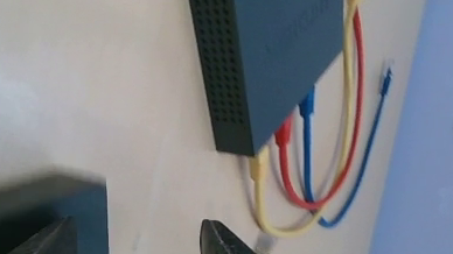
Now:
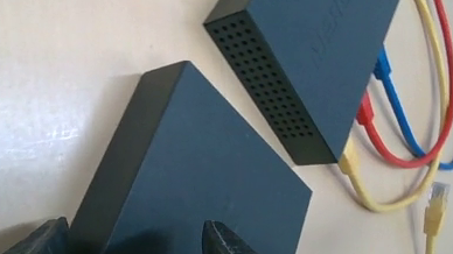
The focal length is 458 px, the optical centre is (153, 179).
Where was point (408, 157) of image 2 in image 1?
[300, 197]
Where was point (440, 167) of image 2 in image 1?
[320, 221]
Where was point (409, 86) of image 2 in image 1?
[319, 139]
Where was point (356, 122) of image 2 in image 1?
[273, 140]
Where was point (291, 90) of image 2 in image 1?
[239, 72]
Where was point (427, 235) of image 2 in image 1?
out of view
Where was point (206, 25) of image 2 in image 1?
out of view
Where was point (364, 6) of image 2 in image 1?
[313, 42]
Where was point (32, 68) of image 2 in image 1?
out of view
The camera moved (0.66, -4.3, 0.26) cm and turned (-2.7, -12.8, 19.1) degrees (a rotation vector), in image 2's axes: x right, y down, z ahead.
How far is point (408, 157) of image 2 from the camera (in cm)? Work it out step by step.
Match in image 1: (300, 197)
Lens distortion: small
Corrected for the turn = (300, 197) rotated by (2.7, 12.8, -19.1) degrees = (416, 104)
Disparity in y = 104 - 157 = -53 px
Pixels from centre = 104 - 179 = -75 px
Depth = (focal length * move down - pixels from centre * move ahead) / disparity = (458 * (-4.3) - (-75) * 0.26) / (-53) = (-1969.4 - (-19.5)) / (-53) = -1949.9 / (-53) = 36.8 cm
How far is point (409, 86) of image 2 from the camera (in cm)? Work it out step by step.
Match in image 1: (319, 139)
Lens distortion: small
Corrected for the turn = (319, 139) rotated by (2.7, 12.8, -19.1) degrees = (417, 35)
Disparity in y = 35 - 86 = -51 px
Pixels from centre = 35 - 179 = -144 px
Depth = (focal length * move down - pixels from centre * move ahead) / disparity = (458 * (-4.3) - (-144) * 0.26) / (-51) = (-1969.4 - (-37.44)) / (-51) = -1931.96 / (-51) = 37.9 cm
